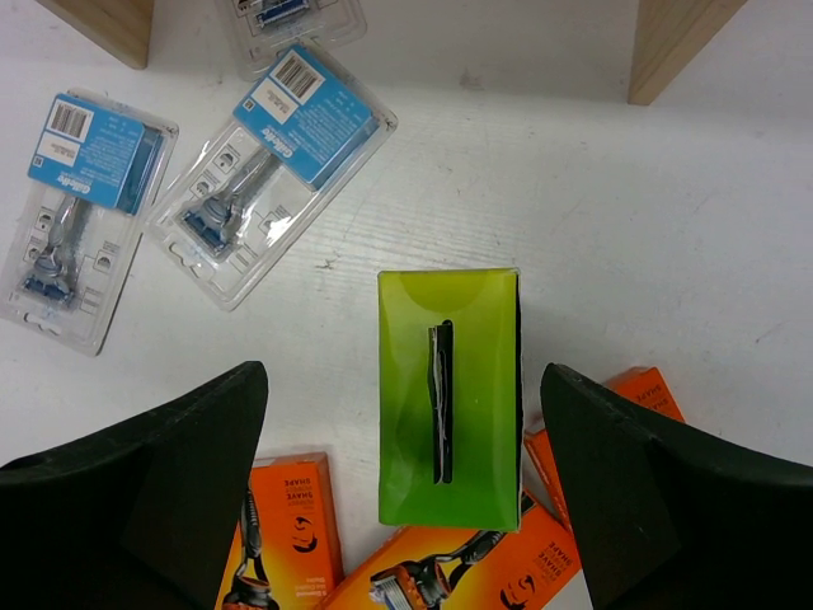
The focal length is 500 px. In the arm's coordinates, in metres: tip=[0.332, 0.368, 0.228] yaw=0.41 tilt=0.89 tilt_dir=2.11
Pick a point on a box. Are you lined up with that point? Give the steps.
Box: pixel (450, 355)
Spot straight below the gripper: (410, 355)
Offset right in the image ≈ 0.014 m
Offset up in the image ≈ 0.000 m
Image right, in the arm's axes = (cos(yaw), sin(yaw)) = (cos(0.41), sin(0.41)) = (0.917, 0.399)
Image up, in the arm's axes = (-sin(yaw), cos(yaw)) = (-0.399, 0.917)
Move = offset right * image right + offset up * image up = 0.014 * (0.917, 0.399) + 0.000 * (-0.399, 0.917) = (0.013, 0.006) m
New position = tip + move = (0.332, 0.368) + (0.013, 0.006) = (0.345, 0.374) m
Length of the move = sqrt(0.013^2 + 0.006^2) = 0.014 m
Lined up (within 0.02 m)? 0.014 < 0.02, so yes
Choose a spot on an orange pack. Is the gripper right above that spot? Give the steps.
Orange pack: pixel (283, 564)
Spot straight below the gripper: (410, 355)
Offset right in the image ≈ -0.112 m
Offset up in the image ≈ -0.167 m
Image right, in the arm's axes = (cos(yaw), sin(yaw)) = (cos(0.41), sin(0.41)) = (0.917, 0.399)
Image up, in the arm's axes = (-sin(yaw), cos(yaw)) = (-0.399, 0.917)
Move = offset right * image right + offset up * image up = -0.112 * (0.917, 0.399) + (-0.167) * (-0.399, 0.917) = (-0.036, -0.198) m
New position = tip + move = (0.332, 0.368) + (-0.036, -0.198) = (0.296, 0.170) m
Length of the move = sqrt((-0.036)^2 + (-0.198)^2) = 0.201 m
Lined up (within 0.02 m)? 0.201 >= 0.02, so no
